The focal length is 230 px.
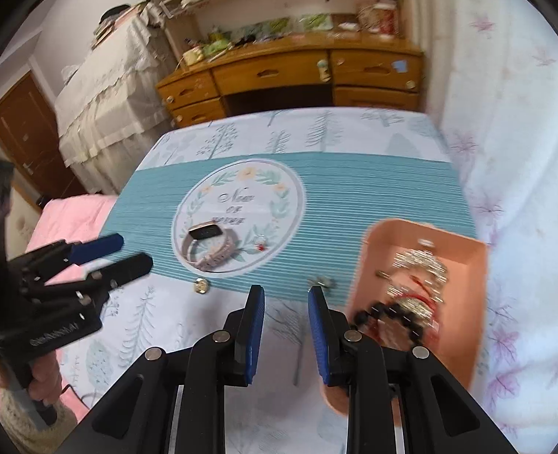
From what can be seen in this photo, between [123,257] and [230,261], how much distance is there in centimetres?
22.0

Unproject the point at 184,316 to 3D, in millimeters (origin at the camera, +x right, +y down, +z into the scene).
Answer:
(-114, 106, 239)

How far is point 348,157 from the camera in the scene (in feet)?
1.057

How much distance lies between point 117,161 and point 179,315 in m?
1.519

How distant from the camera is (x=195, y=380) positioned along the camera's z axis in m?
0.053

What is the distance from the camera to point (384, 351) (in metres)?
0.065

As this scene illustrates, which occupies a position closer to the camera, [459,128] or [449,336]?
[449,336]

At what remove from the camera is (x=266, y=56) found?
68.8cm

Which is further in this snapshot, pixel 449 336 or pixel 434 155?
pixel 434 155

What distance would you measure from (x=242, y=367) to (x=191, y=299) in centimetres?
21.2

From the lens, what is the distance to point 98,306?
0.093 m

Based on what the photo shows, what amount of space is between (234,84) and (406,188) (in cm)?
87.5

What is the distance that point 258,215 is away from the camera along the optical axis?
0.296 m

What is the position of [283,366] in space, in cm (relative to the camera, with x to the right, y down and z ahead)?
(0.4, 13.4, 18.7)

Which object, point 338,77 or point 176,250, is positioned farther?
point 338,77

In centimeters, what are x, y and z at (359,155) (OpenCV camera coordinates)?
(12.2, -11.1, 32.1)

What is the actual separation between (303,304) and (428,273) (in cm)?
13.8

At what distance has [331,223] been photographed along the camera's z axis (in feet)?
0.869

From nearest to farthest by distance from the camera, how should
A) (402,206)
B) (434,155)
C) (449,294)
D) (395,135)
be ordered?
(449,294) → (402,206) → (434,155) → (395,135)

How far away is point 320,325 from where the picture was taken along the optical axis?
0.270 feet

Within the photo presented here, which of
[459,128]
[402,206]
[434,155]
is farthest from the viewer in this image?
[459,128]

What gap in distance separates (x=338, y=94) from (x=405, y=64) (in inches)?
11.87

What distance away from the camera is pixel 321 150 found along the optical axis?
0.344m
